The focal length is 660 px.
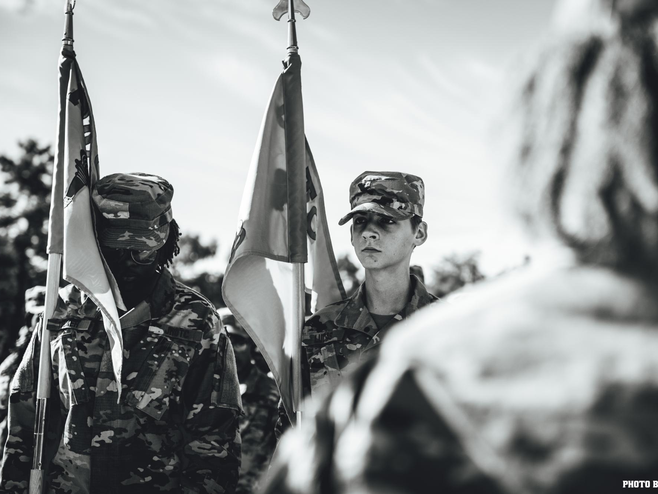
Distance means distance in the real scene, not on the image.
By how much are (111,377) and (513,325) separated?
299cm

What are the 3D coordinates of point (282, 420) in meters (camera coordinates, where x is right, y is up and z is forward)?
(-0.28, -1.04, 3.96)

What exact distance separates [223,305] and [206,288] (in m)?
10.9

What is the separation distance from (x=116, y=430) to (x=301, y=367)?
107cm

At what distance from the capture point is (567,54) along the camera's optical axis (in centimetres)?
109

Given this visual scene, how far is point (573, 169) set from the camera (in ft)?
3.50

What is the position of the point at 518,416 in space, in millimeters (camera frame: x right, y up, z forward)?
(285, -254, 983)

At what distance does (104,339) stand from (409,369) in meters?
2.98

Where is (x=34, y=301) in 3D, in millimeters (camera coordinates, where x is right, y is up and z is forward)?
(-2735, -507, 6150)

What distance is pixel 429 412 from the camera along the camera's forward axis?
1.03 m

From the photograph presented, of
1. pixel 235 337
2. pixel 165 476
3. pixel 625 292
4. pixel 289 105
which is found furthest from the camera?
pixel 235 337

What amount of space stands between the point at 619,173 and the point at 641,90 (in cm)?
13

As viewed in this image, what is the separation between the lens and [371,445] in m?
1.03

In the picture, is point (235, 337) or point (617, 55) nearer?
point (617, 55)

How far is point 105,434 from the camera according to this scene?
11.2ft

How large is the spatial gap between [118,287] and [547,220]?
3.18 metres

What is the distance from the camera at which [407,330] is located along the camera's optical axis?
113 centimetres

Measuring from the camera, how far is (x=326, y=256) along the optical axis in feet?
14.0

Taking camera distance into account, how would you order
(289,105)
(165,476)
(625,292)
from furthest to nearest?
(289,105) > (165,476) > (625,292)

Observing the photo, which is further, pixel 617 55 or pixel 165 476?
pixel 165 476

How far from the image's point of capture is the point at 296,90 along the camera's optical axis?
13.3 feet

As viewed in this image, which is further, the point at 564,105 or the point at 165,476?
the point at 165,476

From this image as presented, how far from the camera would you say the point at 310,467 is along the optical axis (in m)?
1.10
